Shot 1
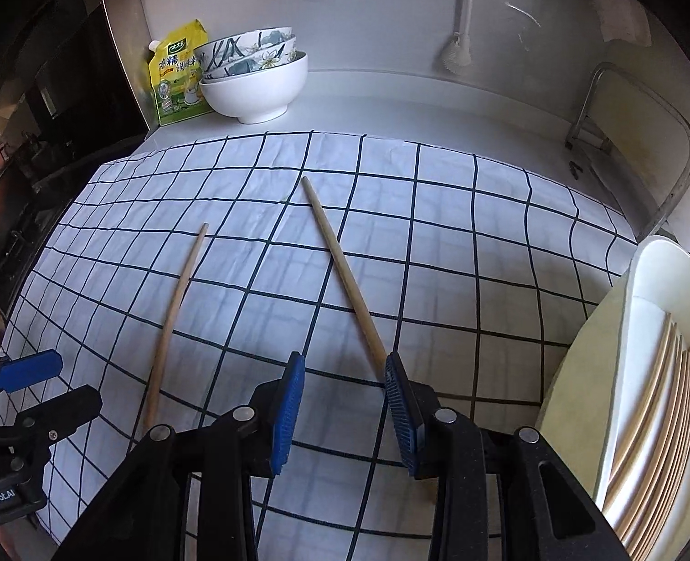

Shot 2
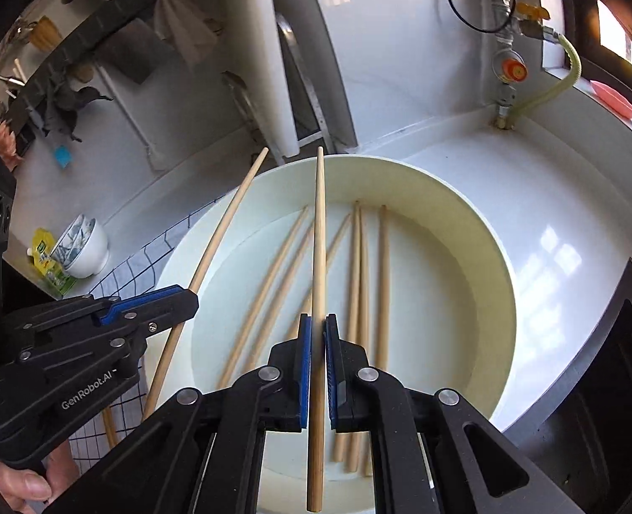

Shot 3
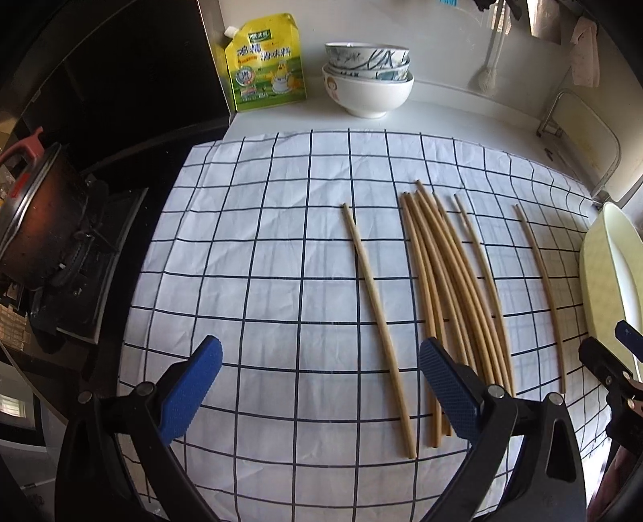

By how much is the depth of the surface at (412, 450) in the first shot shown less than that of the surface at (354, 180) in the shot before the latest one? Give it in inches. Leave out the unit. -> 7.1
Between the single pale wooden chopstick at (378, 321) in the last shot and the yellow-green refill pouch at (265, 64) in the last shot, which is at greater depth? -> yellow-green refill pouch
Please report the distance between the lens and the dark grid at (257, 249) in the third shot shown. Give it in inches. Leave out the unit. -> 9.0
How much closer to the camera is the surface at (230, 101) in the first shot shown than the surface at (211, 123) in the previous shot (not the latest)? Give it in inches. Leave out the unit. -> 7.1
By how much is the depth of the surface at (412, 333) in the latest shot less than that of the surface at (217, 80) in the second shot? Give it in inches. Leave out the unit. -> 7.5
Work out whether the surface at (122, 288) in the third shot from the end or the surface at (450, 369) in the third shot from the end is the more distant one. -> surface at (122, 288) in the third shot from the end
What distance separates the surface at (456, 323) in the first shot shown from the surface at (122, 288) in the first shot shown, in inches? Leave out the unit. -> 9.8
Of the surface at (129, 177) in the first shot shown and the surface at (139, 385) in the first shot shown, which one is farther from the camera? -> surface at (129, 177) in the first shot shown
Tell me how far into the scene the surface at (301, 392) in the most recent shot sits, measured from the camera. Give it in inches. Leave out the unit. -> 6.7
